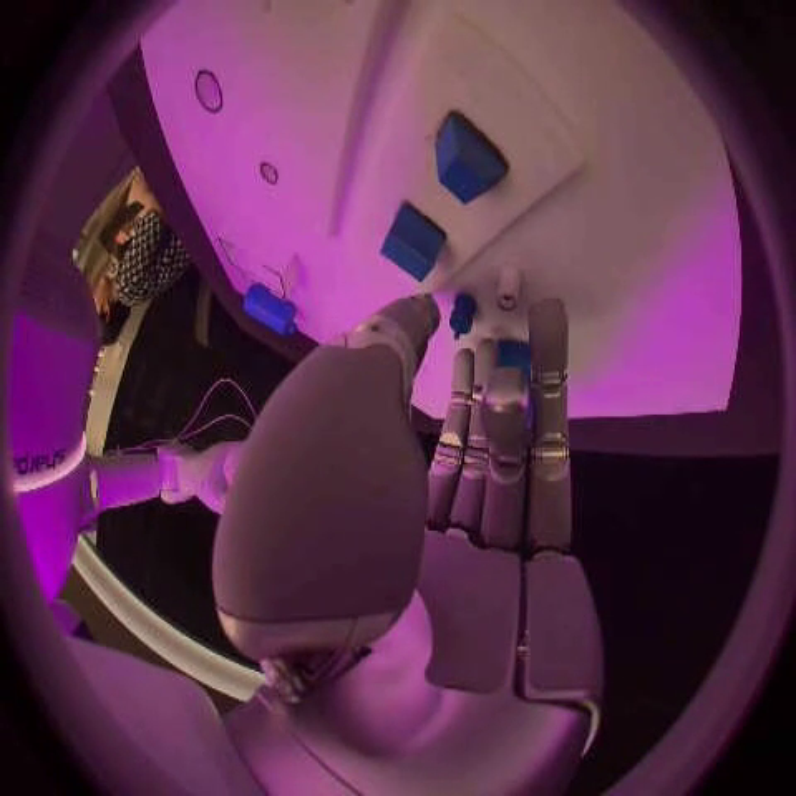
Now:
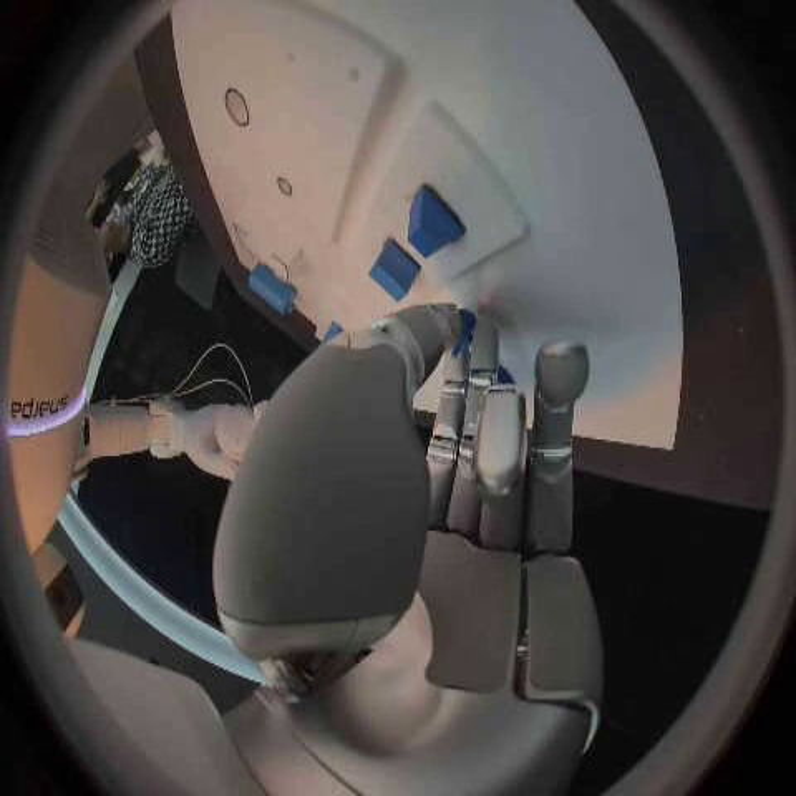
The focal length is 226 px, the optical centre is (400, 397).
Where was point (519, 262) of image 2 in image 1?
[573, 207]
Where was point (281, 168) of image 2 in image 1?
[263, 150]
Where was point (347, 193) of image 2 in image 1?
[345, 157]
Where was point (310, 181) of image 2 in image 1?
[299, 155]
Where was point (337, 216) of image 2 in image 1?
[335, 193]
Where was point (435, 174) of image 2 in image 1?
[464, 98]
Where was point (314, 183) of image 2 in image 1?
[303, 156]
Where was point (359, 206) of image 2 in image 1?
[361, 174]
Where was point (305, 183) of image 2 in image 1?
[293, 160]
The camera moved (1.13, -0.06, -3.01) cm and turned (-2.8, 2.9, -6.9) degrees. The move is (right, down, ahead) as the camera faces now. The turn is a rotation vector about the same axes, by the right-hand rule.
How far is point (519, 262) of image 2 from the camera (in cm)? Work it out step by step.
Match in image 1: (573, 207)
Lens distortion: too large to triangulate
Depth by eye ≈ 8.5 cm
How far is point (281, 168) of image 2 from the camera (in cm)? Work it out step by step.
Match in image 1: (263, 150)
Lens distortion: too large to triangulate
Depth by eye ≈ 9.5 cm
